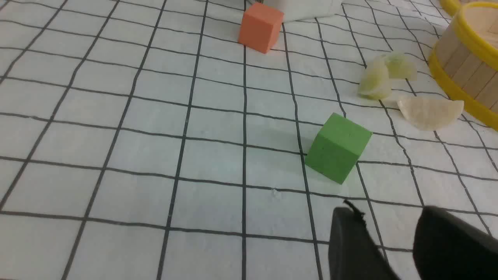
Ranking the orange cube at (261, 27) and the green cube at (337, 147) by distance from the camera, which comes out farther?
The orange cube
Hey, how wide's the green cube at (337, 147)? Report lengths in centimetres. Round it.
3 centimetres
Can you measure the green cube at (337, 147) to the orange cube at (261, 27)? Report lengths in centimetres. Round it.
18 centimetres
